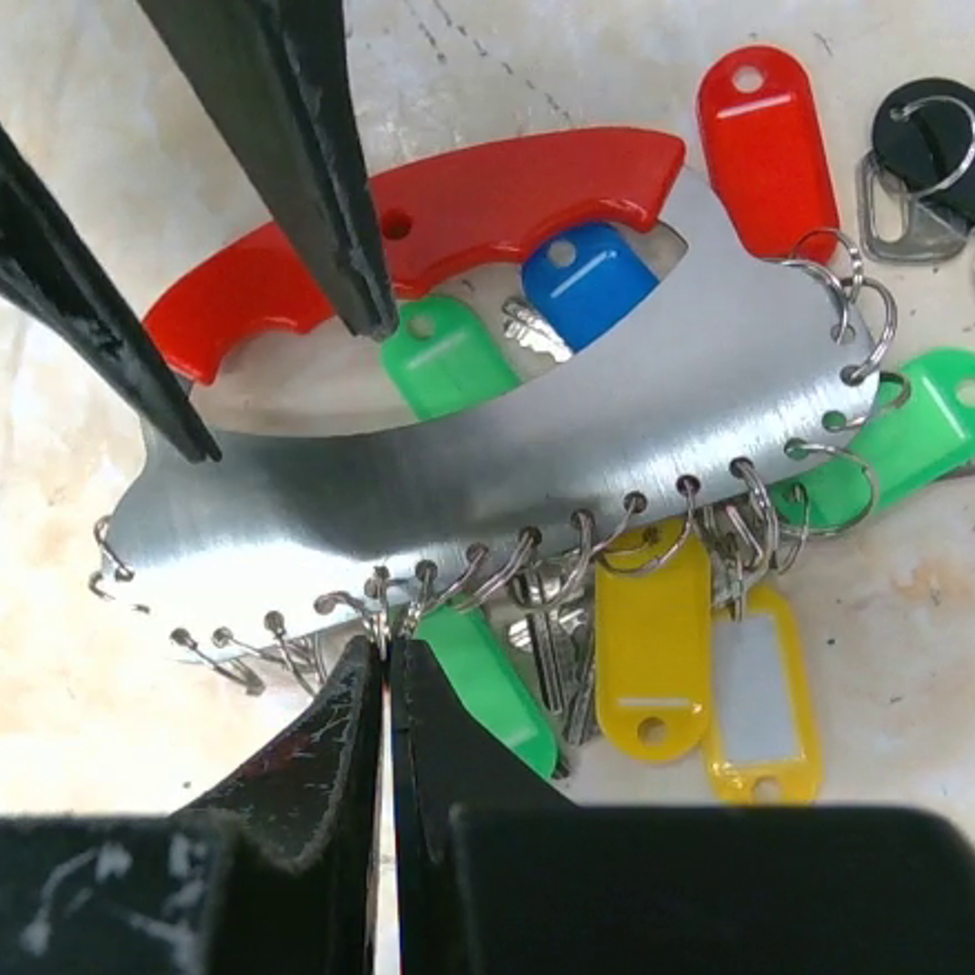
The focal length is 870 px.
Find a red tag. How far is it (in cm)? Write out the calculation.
Pixel: (760, 132)
Edges: (743, 50), (788, 257)
Apparent size = sqrt((788 - 743)^2 + (257 - 50)^2) = 212 px
Actual size ≈ 4.4 cm
Distance from the camera = focal length * actual size / apparent size = 870 * 4.4 / 212 = 18.1 cm
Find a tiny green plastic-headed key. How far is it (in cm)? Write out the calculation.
Pixel: (445, 360)
Edges: (406, 305), (473, 405)
Apparent size = sqrt((473 - 406)^2 + (405 - 305)^2) = 120 px
Actual size ≈ 2.5 cm
Distance from the camera = focal length * actual size / apparent size = 870 * 2.5 / 120 = 18.1 cm
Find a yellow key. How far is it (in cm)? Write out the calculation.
Pixel: (760, 745)
Edges: (714, 695), (809, 695)
Apparent size = 809 - 714 = 95 px
Actual size ≈ 1.9 cm
Distance from the camera = focal length * actual size / apparent size = 870 * 1.9 / 95 = 17.4 cm
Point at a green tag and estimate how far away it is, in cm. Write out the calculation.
Pixel: (489, 687)
Edges: (438, 609), (551, 774)
Apparent size = sqrt((551 - 438)^2 + (774 - 609)^2) = 200 px
Actual size ≈ 4.0 cm
Distance from the camera = focal length * actual size / apparent size = 870 * 4.0 / 200 = 17.4 cm
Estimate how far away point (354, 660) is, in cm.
13.0
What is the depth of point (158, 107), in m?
0.193
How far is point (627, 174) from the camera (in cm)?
17.0
